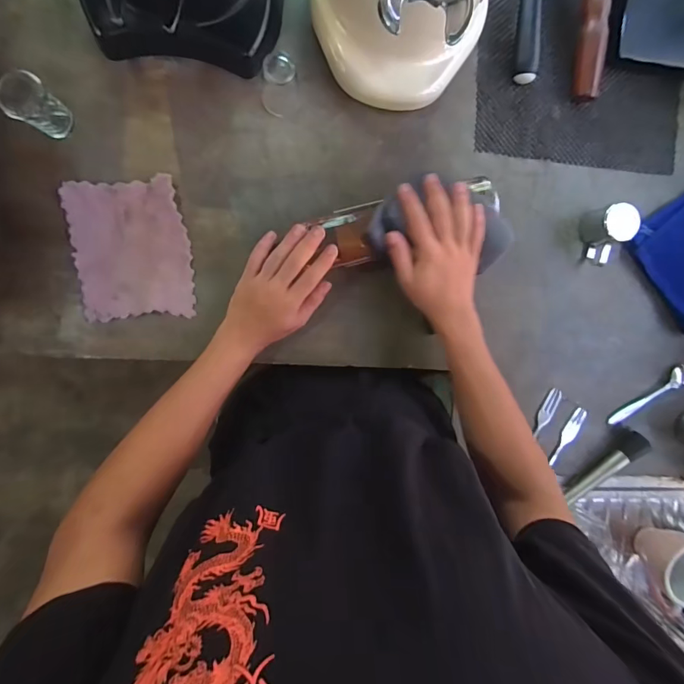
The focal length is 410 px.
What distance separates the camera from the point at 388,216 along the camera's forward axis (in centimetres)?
44.0

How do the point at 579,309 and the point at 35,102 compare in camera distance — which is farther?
the point at 579,309

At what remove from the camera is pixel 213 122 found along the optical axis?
489 mm

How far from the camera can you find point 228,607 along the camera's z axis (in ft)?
0.705

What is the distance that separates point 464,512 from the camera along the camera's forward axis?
27.9 cm

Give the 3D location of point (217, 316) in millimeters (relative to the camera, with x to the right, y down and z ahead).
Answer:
(-153, -32, 514)

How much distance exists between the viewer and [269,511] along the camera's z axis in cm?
27.5

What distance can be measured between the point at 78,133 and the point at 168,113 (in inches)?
4.10

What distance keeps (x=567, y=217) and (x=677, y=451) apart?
1.225ft

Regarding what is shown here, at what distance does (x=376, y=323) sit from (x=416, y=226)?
14.1cm

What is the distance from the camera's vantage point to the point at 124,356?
0.505 meters

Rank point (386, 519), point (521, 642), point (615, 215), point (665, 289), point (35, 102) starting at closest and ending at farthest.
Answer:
1. point (521, 642)
2. point (386, 519)
3. point (35, 102)
4. point (615, 215)
5. point (665, 289)

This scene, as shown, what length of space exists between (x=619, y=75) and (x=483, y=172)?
21.8 cm

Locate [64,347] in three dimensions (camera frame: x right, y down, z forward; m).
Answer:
(-0.329, 0.005, 0.498)

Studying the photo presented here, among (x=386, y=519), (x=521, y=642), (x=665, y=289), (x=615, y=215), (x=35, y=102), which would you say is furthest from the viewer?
(x=665, y=289)

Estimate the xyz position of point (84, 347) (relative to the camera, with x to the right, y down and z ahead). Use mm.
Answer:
(-305, 5, 497)

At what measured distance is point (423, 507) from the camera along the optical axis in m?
0.276

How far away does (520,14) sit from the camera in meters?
0.479

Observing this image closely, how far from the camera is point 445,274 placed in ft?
1.488

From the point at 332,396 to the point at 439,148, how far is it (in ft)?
1.131

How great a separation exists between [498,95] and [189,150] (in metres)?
0.396

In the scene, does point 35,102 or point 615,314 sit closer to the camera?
point 35,102

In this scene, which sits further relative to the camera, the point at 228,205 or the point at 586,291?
the point at 586,291
